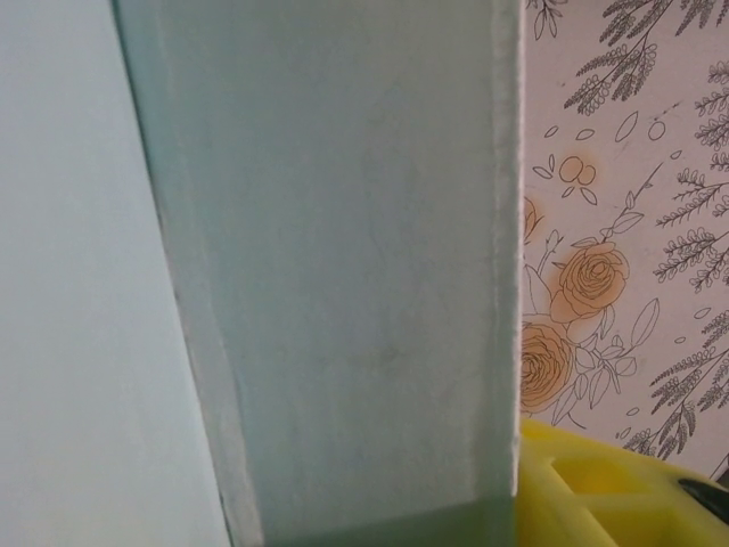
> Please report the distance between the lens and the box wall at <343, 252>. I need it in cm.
5.6
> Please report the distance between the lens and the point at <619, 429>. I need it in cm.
18.4
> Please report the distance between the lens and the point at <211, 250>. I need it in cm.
5.4
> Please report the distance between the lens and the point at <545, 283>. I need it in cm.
16.2
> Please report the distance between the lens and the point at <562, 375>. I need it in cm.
17.4
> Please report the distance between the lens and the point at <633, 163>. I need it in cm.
15.4
